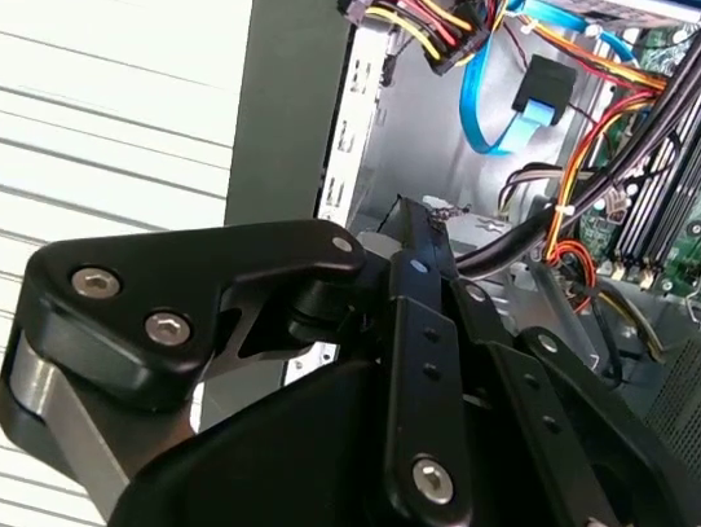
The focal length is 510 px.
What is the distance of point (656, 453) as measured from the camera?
0.303ft

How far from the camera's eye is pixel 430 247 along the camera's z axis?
136 mm

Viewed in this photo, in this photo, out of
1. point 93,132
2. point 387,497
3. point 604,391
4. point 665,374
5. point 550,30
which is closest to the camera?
point 387,497

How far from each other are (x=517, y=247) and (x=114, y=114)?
30.4 centimetres

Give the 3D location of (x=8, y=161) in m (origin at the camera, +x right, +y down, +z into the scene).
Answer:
(-0.267, -0.080, 0.410)

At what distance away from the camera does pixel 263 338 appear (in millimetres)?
107

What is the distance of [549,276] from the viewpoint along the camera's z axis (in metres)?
0.316

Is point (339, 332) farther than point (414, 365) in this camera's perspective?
Yes

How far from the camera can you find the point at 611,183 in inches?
10.61

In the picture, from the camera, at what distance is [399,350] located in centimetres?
8.5

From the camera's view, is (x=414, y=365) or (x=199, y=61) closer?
(x=414, y=365)

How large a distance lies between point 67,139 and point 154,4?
12.3 centimetres

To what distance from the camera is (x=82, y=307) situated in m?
0.072

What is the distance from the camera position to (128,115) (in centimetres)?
38.2

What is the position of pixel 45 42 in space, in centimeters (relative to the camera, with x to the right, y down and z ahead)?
(-21.5, -15.6, 36.9)

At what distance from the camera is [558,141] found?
13.50 inches

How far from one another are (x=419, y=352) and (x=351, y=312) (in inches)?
1.15

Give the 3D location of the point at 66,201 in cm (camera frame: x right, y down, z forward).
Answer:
(-22.6, -4.9, 41.6)

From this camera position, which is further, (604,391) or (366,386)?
(604,391)

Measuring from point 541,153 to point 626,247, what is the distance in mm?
87

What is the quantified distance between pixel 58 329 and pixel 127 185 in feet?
1.193

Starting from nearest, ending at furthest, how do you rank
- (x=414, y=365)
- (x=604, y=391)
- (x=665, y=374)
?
1. (x=414, y=365)
2. (x=604, y=391)
3. (x=665, y=374)
